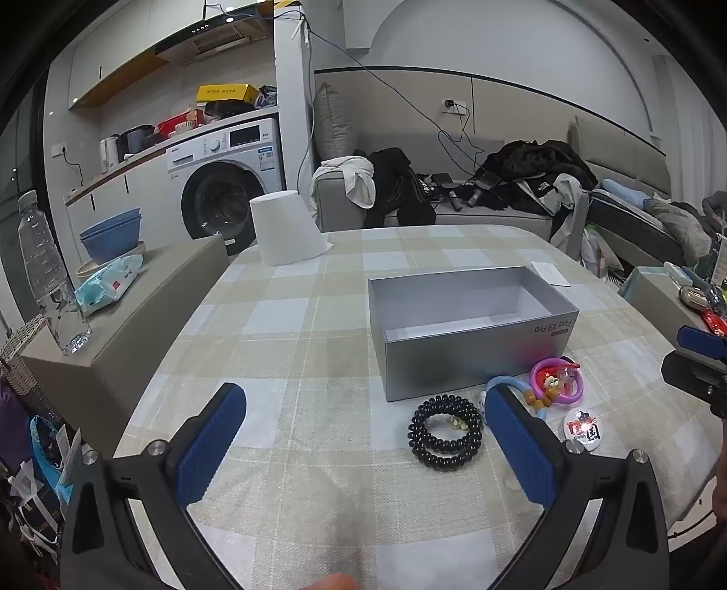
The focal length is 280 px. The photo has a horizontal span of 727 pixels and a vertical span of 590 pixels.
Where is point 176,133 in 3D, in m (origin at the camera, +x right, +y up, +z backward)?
(-0.971, 0.917, -0.992)

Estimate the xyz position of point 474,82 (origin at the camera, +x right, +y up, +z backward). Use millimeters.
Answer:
(730, 1492, -1268)

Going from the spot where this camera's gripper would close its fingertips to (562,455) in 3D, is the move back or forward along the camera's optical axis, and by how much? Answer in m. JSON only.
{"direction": "back", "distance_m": 0.073}

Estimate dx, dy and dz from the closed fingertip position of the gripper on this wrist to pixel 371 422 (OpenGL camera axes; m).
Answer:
(0.007, -0.051, -0.072)

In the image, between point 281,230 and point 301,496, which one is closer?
point 301,496

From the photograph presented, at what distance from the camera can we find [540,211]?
1097 millimetres

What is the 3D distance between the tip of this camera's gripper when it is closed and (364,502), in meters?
0.089

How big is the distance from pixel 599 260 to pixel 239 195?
195.0cm

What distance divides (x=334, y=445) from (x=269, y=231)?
0.369 m

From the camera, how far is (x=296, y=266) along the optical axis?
46.1 cm

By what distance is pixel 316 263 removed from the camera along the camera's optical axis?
465 millimetres

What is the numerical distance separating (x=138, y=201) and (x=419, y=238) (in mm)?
1557

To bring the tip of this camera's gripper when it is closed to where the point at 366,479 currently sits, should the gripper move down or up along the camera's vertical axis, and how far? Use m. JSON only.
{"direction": "down", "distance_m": 0.078}

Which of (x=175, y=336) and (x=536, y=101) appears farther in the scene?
(x=536, y=101)

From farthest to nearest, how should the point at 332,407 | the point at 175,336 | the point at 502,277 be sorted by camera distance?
the point at 175,336, the point at 502,277, the point at 332,407

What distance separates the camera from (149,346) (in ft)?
0.958

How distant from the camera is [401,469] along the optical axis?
0.546 ft

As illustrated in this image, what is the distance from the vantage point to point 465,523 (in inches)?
4.97

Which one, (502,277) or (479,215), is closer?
(502,277)

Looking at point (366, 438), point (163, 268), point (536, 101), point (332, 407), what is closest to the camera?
point (366, 438)

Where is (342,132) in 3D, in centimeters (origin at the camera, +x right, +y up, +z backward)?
(-9.7, 85.4, -115.2)

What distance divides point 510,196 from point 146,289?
1441 millimetres

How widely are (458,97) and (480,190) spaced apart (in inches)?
33.61

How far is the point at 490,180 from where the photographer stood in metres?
1.109

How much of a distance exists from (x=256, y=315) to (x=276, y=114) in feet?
3.738

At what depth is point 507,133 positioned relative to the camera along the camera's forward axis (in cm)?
143.8

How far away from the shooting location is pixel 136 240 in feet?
1.501
